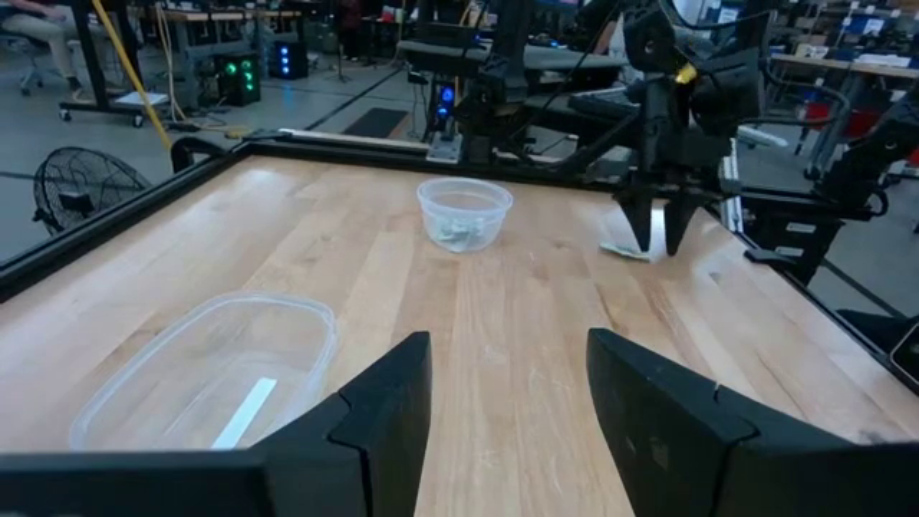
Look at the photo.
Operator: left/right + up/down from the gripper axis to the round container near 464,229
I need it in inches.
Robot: It's 0.4 in to the left and 3.2 in down.
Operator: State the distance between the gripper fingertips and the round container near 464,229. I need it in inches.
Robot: Looks like 15.6 in.
